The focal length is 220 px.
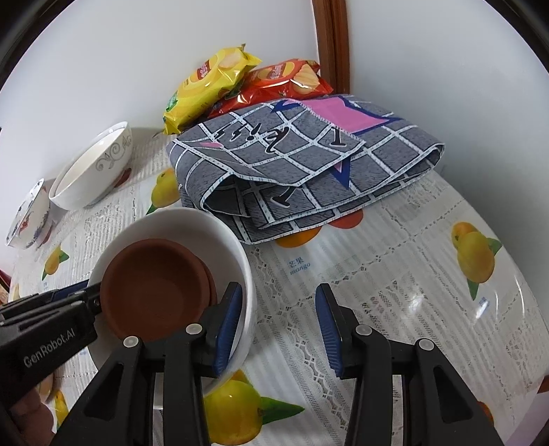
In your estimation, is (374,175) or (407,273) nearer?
(407,273)

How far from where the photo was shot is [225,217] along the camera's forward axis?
0.546 ft

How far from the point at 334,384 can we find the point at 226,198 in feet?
0.522

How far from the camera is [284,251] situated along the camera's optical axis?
0.168 metres

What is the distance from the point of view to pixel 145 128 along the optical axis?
1.200 feet

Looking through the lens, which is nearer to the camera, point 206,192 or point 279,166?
point 206,192

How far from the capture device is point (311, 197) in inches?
6.84

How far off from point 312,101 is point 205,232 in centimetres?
21.3

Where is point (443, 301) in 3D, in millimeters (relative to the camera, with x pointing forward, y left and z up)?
(120, -129, -58)

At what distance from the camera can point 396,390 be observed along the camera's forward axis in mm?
91

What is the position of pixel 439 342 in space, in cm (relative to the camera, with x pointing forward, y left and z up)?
(10.2, -11.7, -8.3)

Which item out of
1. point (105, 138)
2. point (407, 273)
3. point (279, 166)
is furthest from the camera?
point (105, 138)

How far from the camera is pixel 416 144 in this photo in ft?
0.540

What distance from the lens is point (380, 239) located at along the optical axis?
0.162 m

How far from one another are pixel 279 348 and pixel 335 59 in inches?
21.57

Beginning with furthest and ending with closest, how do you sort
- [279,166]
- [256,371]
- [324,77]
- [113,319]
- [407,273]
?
1. [324,77]
2. [279,166]
3. [407,273]
4. [256,371]
5. [113,319]

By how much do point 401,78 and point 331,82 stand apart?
0.189m

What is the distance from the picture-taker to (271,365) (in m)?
0.118

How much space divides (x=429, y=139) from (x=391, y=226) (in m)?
0.100

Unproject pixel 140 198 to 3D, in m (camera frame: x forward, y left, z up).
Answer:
(0.237, 0.171, 0.033)

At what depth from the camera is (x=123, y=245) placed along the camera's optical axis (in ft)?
0.411

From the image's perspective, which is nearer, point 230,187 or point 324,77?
point 230,187

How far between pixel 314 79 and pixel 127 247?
30.5 centimetres
